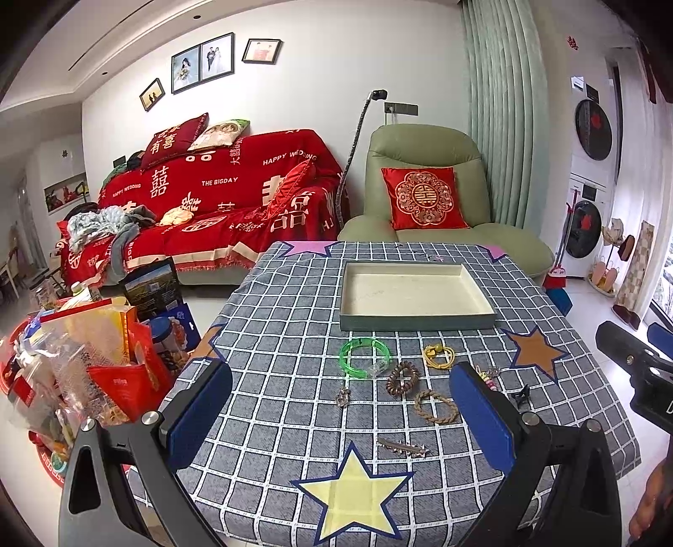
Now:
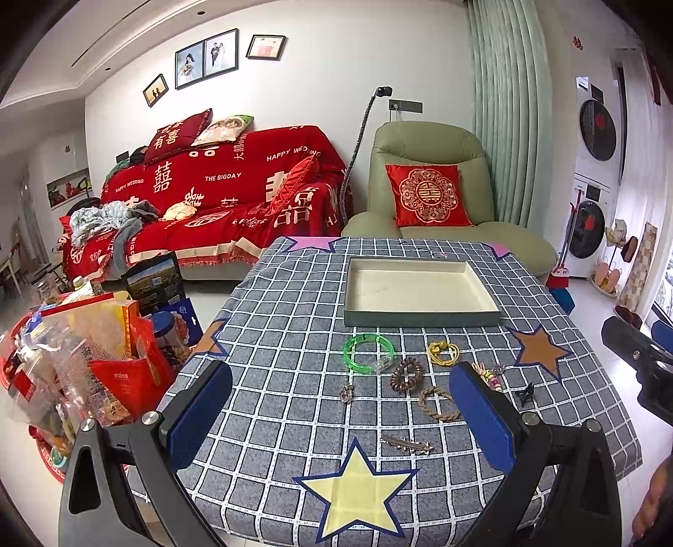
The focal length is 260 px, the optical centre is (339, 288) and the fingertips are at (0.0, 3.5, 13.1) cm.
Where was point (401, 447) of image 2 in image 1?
[397, 450]
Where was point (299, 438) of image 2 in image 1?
[296, 442]
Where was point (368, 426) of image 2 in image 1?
[364, 429]
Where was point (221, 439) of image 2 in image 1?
[219, 443]
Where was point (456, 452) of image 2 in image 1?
[452, 455]
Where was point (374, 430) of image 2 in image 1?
[370, 434]
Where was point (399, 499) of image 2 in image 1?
[395, 501]
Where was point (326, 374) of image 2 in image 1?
[322, 378]
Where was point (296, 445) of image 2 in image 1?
[293, 449]
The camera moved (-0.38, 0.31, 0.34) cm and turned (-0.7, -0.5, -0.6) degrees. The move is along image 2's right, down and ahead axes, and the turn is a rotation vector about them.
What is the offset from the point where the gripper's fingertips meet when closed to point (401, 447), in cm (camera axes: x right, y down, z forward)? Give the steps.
Match in image 1: (397, 450)
Lens distortion: too large to triangulate
Depth by eye ~ 25.4 cm
Right of the camera ~ 7.2 cm
Down from the camera ~ 18.4 cm
From the fingertips = (right, down, depth) - fingertips = (7.2, 18.4, 25.4) - (0.0, 3.5, 13.1) = (7.2, 14.9, 12.3) cm
Would closing now pinch that exact spot? no
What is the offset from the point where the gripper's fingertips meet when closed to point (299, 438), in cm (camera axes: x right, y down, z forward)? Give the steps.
Match in image 1: (296, 442)
Lens distortion: too large to triangulate
Depth by eye ~ 27.0 cm
Right of the camera ~ -4.7 cm
Down from the camera ~ 17.8 cm
From the fingertips = (right, down, depth) - fingertips = (-4.7, 17.8, 27.0) - (0.0, 3.5, 13.1) = (-4.7, 14.3, 13.9) cm
Would closing now pinch that exact spot? no
